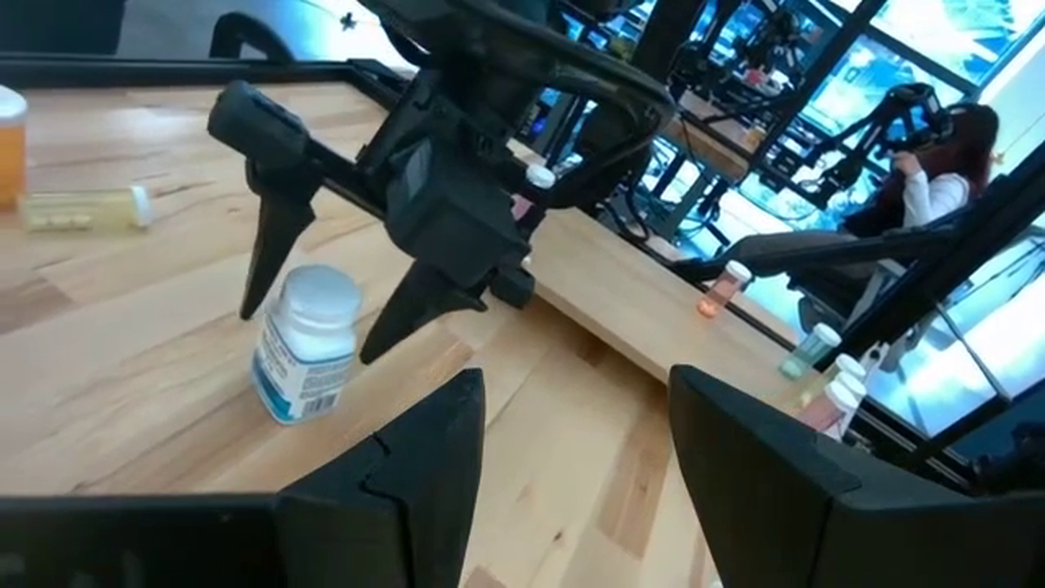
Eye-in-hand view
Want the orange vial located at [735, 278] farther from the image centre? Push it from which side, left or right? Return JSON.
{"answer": "left"}
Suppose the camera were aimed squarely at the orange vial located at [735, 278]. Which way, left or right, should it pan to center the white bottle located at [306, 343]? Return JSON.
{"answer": "left"}
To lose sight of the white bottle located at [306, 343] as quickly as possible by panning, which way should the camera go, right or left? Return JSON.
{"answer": "right"}
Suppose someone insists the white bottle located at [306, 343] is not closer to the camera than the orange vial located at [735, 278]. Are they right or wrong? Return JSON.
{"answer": "wrong"}
